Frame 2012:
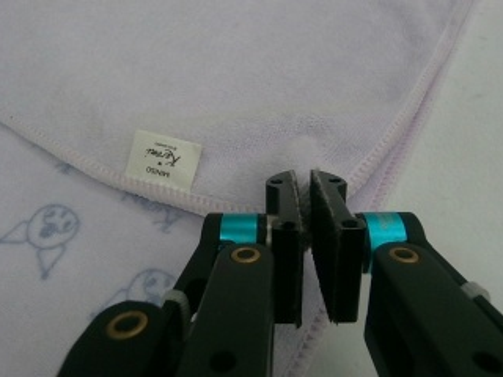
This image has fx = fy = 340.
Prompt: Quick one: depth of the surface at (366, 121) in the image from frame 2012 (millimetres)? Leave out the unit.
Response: 150

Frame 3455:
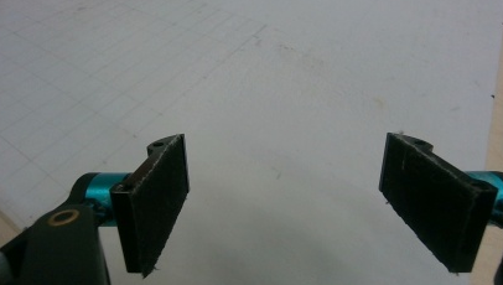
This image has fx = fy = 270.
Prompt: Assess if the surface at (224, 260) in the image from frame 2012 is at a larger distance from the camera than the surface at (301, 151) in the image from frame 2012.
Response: No

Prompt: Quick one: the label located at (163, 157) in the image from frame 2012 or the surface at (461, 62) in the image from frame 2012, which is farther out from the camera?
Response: surface at (461, 62) in the image from frame 2012

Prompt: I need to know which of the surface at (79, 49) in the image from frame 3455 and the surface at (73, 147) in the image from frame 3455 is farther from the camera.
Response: surface at (79, 49) in the image from frame 3455

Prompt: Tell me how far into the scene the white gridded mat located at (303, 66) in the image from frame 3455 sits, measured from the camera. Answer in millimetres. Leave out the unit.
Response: 221

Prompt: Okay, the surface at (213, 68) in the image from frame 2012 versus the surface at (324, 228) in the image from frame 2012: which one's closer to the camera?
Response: surface at (324, 228) in the image from frame 2012

